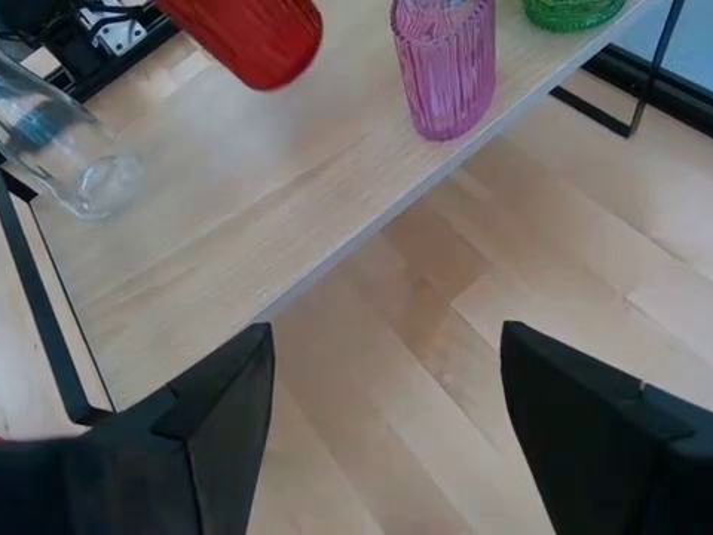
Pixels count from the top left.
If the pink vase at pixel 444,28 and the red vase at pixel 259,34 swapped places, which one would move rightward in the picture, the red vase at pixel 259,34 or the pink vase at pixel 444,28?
The red vase
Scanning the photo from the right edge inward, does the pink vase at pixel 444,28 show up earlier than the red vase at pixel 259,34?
Yes
